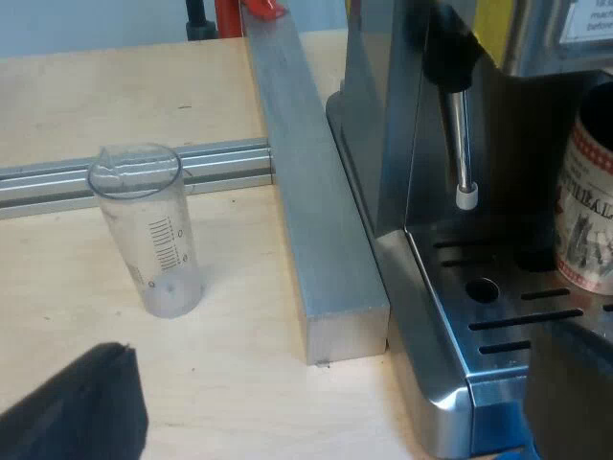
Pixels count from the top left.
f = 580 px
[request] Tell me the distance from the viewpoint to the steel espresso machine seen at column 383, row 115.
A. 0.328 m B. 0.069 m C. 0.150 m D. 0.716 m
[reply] A
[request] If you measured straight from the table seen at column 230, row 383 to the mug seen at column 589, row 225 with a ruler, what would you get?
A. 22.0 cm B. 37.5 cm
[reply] A
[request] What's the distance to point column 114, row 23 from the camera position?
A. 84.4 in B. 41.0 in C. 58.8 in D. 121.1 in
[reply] B
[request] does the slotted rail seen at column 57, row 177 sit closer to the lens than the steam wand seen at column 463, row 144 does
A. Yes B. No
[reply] B
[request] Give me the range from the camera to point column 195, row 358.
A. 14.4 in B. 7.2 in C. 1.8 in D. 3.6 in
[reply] A
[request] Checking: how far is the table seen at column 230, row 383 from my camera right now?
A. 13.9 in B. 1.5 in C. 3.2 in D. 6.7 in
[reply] A
